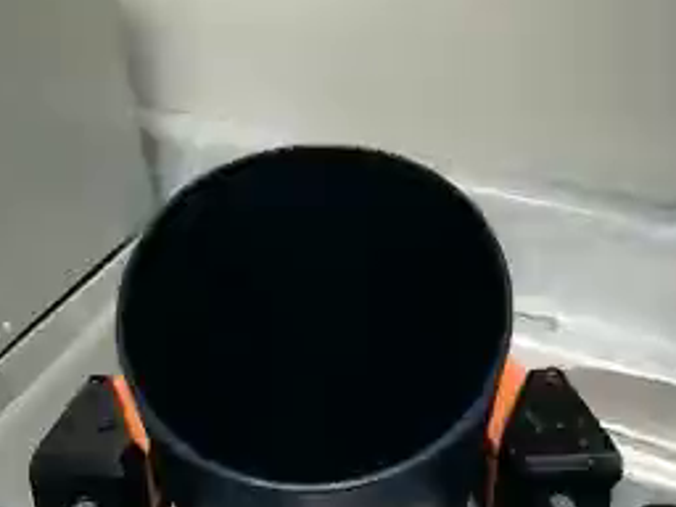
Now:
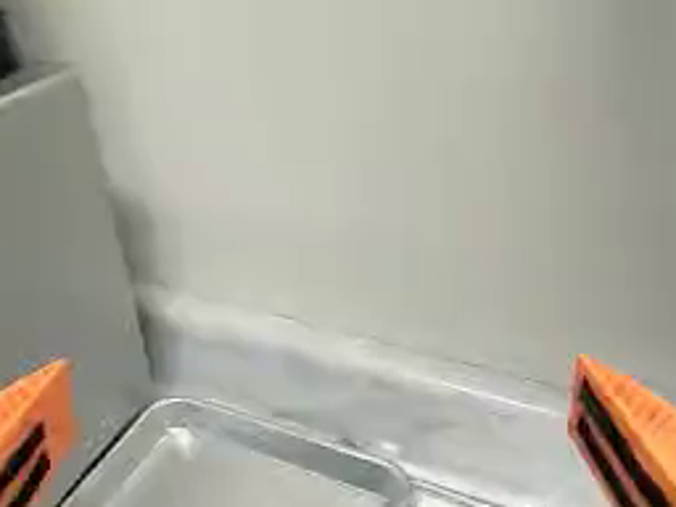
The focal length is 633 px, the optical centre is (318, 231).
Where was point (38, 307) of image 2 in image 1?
[36, 77]
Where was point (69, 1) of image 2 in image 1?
out of view
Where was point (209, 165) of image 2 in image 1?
out of view
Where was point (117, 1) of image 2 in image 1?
out of view
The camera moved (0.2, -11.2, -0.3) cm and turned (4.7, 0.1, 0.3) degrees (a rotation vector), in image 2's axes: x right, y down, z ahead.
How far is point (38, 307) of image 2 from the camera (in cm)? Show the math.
Match in image 1: (36, 77)
Lens distortion: small
With the camera's turn undone = (36, 77) rotated by (-4.7, -0.1, -0.3) degrees = (39, 132)
Parallax in y = 132 - 307 = -175 px
Pixels from centre = 132 - 231 = -99 px
Depth = (focal length * move down - pixels from centre * move ahead) / parallax = (633 * (-11.2) - (-99) * (-0.3)) / (-175) = (-7089.6 - 29.7) / (-175) = -7119.3 / (-175) = 40.7 cm
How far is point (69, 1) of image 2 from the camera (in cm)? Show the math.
Match in image 1: out of view, so can't triangulate
Estimated depth: about 46.8 cm
